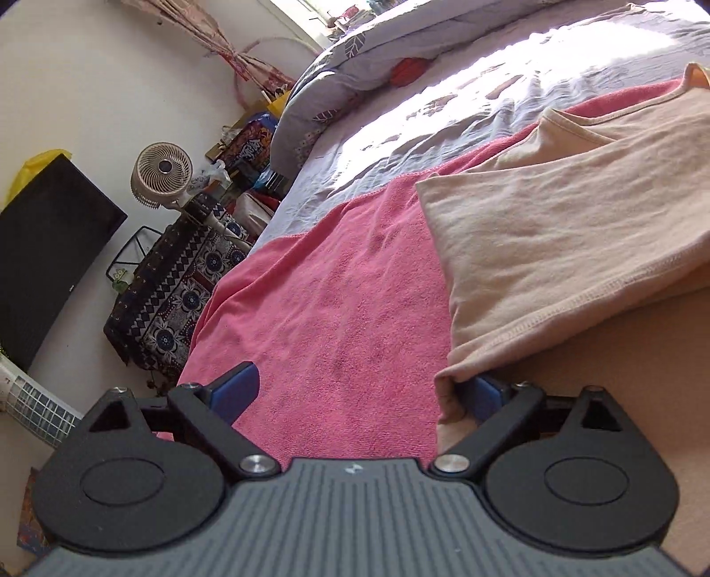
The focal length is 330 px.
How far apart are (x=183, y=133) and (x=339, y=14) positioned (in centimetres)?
163.6

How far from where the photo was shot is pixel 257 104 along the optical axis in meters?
1.81

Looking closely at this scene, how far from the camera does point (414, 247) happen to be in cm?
23.8

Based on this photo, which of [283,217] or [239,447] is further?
[283,217]

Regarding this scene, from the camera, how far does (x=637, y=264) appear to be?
9.4 cm

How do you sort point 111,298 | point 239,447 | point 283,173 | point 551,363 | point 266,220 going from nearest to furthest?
point 239,447, point 551,363, point 283,173, point 111,298, point 266,220

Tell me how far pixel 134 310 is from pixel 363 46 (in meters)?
1.13

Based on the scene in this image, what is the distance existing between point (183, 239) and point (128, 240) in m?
0.35

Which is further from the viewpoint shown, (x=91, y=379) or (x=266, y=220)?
(x=266, y=220)

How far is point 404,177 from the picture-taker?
320mm

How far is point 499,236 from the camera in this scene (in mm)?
159

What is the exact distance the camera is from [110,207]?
116.4 cm

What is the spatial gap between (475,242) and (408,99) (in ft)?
1.64

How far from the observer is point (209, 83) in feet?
6.28

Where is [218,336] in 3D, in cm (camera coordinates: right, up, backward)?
(-16.1, -5.5, -36.1)

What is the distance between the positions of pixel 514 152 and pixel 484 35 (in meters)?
0.59

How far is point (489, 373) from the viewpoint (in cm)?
11.8

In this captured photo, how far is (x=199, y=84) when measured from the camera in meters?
1.84

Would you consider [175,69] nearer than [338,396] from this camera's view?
No

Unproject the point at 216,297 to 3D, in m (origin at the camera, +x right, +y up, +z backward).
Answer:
(-0.185, -0.011, -0.413)

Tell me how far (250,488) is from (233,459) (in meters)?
0.01

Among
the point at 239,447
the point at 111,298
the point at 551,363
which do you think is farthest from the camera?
the point at 111,298

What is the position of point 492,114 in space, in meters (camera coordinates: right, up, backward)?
(0.145, 0.186, -0.296)
